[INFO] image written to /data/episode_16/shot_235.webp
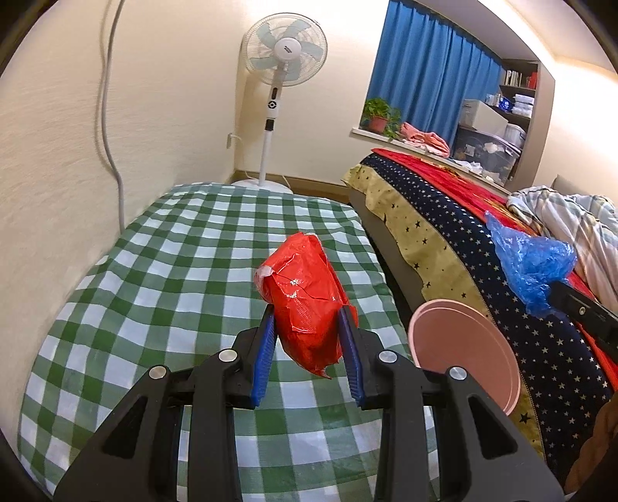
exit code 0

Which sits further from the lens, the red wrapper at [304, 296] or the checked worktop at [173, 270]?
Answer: checked worktop
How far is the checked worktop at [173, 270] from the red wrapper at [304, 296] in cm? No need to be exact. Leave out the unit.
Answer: 26
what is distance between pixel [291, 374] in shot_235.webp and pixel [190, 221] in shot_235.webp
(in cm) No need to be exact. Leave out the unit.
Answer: 34
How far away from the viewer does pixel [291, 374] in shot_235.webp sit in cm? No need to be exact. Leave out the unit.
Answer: 22
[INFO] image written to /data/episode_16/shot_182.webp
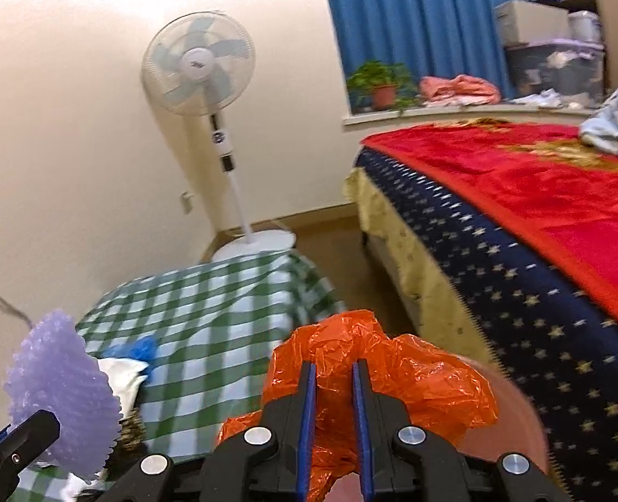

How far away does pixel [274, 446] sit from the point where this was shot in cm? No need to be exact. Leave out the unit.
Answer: 7
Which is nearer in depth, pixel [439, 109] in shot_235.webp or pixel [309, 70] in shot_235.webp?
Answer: pixel [309, 70] in shot_235.webp
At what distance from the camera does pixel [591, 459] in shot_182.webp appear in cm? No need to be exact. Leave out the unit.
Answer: 14
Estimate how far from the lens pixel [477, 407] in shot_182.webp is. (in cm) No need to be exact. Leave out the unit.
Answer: 10
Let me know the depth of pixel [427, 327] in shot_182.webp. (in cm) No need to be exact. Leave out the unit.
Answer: 48
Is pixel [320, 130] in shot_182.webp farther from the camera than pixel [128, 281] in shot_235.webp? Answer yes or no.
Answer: yes
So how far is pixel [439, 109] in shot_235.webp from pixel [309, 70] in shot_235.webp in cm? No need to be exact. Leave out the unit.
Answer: 166
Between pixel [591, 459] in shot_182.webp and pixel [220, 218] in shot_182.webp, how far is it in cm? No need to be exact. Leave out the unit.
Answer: 169
